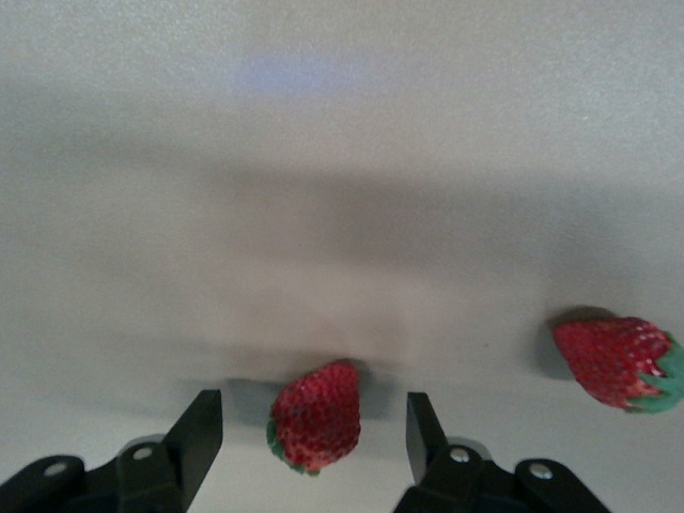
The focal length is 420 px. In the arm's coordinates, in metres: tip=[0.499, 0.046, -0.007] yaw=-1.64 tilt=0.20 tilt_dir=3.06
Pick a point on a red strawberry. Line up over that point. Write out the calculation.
Red strawberry: pixel (314, 428)
Spot straight below the gripper: (317, 408)
Offset right in the picture: about 0.001 m
Offset up in the picture: about 0.014 m, after correcting for the viewing angle (in raw pixels, the point is below the landing spot)
Picture right, in the arm's axes = (cos(yaw), sin(yaw)) = (cos(-1.64), sin(-1.64)) = (-0.069, -0.998)
Picture up, in the arm's axes = (-sin(yaw), cos(yaw)) = (0.998, -0.069)
Move = offset right * picture right + offset up * picture up = 0.001 * (-0.069, -0.998) + 0.014 * (0.998, -0.069) = (0.014, -0.002) m
Goal = tip + move = (0.499, 0.046) + (0.014, -0.002) = (0.513, 0.044) m
Distance to move = sqrt(0.014^2 + (-0.002)^2) = 0.014 m
Already lined up (within 0.02 m)? 0.014 < 0.02, so yes
